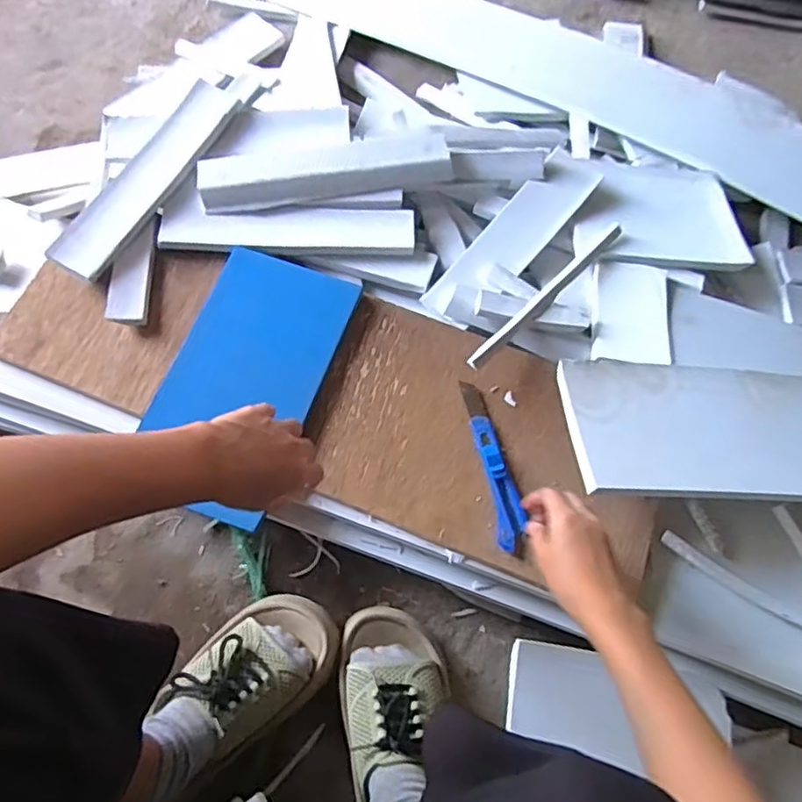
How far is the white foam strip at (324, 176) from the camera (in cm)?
74.6
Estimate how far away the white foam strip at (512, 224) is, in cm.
73.6
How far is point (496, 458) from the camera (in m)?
0.61
